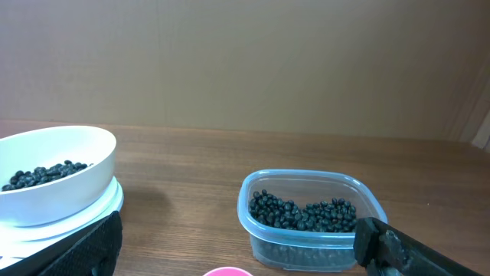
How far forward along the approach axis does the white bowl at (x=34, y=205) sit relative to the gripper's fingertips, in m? 0.128 m.
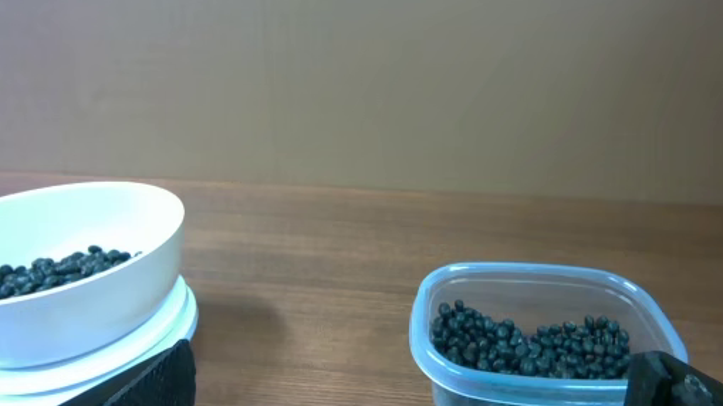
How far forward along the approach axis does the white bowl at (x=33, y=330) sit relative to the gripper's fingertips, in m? 0.128 m.
